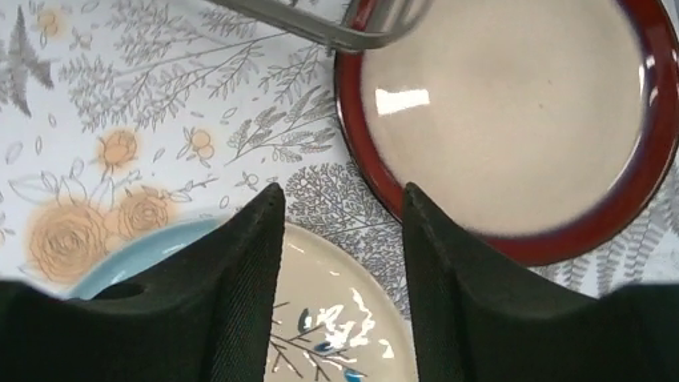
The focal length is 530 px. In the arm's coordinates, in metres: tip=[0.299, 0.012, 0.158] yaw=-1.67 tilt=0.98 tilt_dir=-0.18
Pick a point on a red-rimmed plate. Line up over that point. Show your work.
Red-rimmed plate: at (527, 103)
Where the gripper would land: (315, 189)
Gap right in the image ≈ 0.123 m
Gap up in the image ≈ 0.050 m
Image right, in the arm's axes = (cos(yaw), sin(yaw)) = (cos(-1.67), sin(-1.67)) = (-0.099, -0.995)
Image up, in the arm's axes = (-sin(yaw), cos(yaw)) = (0.995, -0.099)
Move = gap right * image right + gap up * image up = 0.123 * (-0.099, -0.995) + 0.050 * (0.995, -0.099) = (0.038, -0.127) m
Target = tip + move = (0.299, 0.012) + (0.038, -0.127) = (0.337, -0.115) m
Distance to move = sqrt(0.038^2 + (-0.127)^2) = 0.133 m
Lined up already (within 0.02 m)? 0.133 >= 0.02, so no
